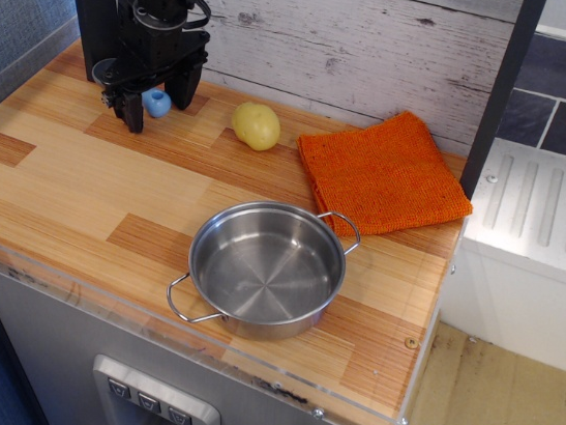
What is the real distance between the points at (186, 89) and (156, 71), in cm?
5.2
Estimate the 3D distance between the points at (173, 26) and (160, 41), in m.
0.02
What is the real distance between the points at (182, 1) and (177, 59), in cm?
5.9
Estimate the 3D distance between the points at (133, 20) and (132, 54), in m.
0.03
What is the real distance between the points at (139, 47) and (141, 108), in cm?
4.9
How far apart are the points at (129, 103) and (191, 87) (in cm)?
6.7
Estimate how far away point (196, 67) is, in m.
0.52
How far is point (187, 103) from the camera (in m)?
0.55
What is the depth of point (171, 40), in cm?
47.2
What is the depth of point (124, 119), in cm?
53.0
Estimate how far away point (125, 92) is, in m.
0.49
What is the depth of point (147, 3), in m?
0.44
